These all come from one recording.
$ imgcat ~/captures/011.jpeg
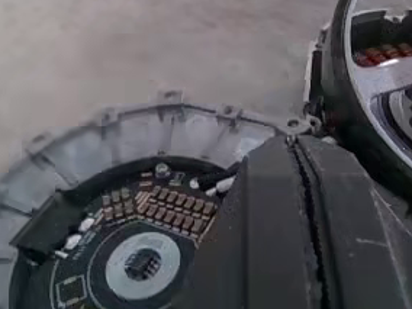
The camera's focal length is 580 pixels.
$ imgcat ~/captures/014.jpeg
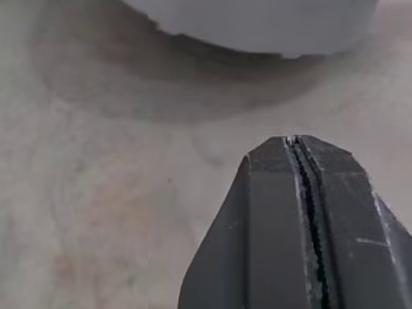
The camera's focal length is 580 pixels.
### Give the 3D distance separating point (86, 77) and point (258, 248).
roughly 11.4 cm

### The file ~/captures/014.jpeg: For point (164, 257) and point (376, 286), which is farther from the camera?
point (164, 257)

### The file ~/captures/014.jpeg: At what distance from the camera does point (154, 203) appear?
roughly 14.0 cm

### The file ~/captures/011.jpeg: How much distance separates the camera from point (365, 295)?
roughly 6.1 cm

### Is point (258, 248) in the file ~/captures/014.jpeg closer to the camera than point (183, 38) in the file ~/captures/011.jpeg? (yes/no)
yes

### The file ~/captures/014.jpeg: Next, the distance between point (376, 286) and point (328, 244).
roughly 0.7 cm

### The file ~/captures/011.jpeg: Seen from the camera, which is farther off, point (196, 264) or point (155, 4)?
point (155, 4)

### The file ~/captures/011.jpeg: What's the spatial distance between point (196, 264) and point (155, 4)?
roughly 19.7 cm

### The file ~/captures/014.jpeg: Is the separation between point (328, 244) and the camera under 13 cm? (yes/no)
yes

